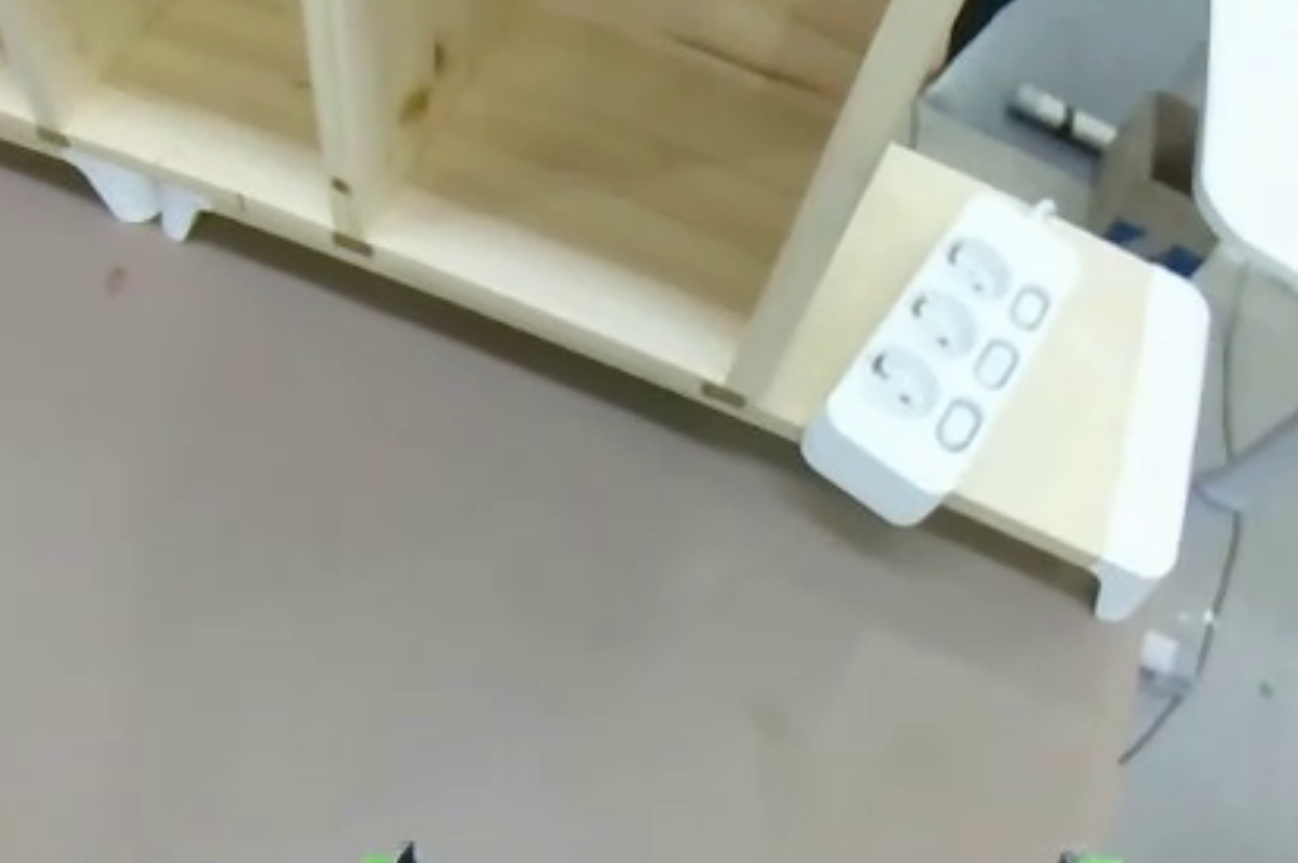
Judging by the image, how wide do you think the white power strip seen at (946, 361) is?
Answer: approx. 7.0 cm
